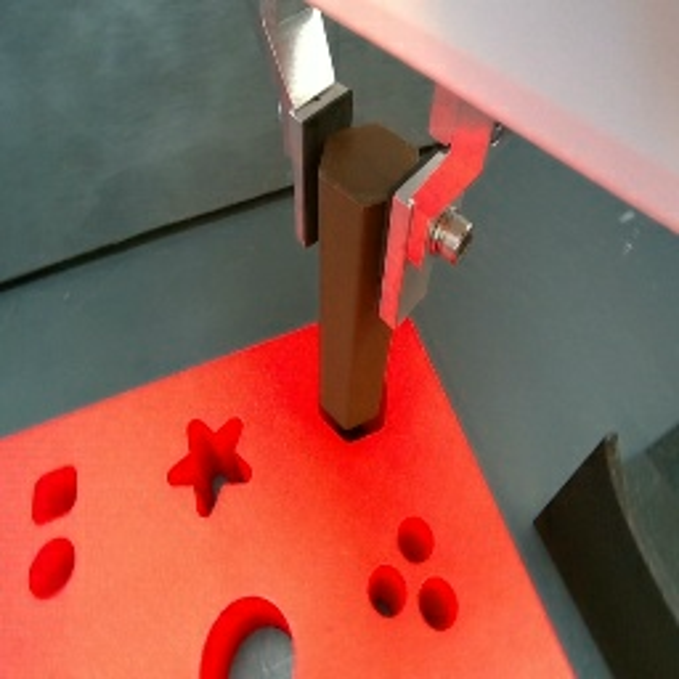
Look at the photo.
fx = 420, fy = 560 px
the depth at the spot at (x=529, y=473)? Around 24 centimetres
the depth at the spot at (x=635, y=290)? Around 30 centimetres
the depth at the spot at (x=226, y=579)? Around 17 centimetres
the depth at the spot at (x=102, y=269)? Around 31 centimetres
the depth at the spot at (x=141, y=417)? Around 20 centimetres
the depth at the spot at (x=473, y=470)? Around 19 centimetres
